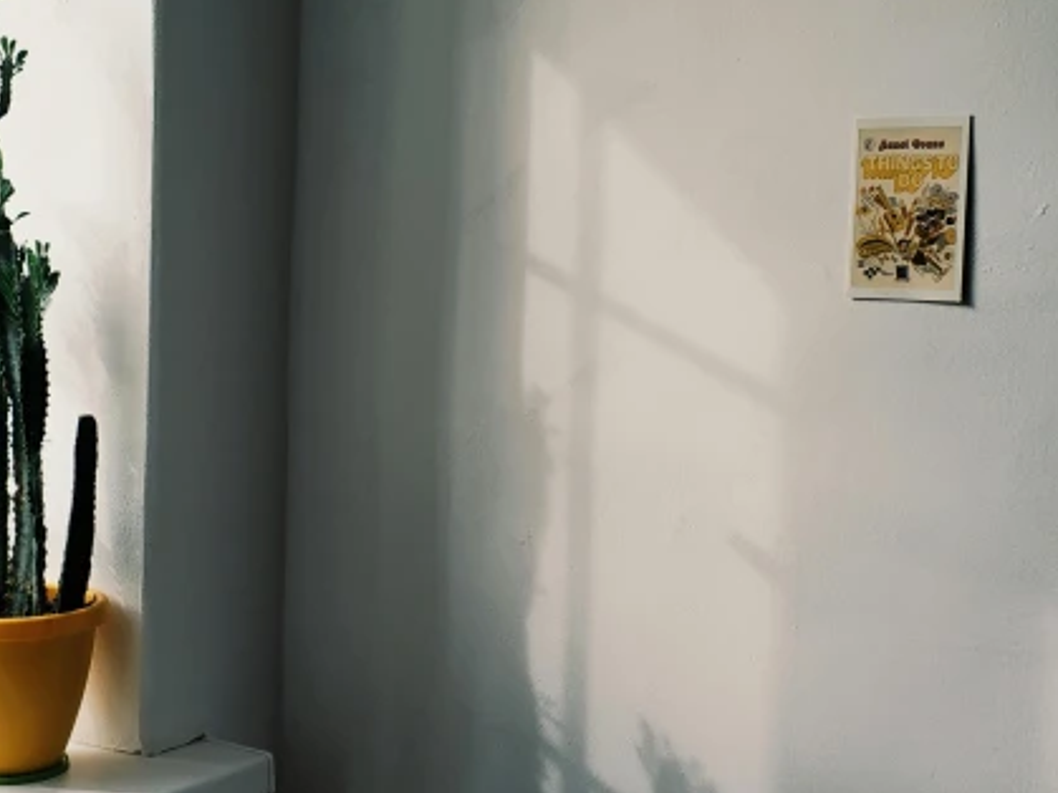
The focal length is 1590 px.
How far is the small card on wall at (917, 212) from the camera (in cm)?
158.0
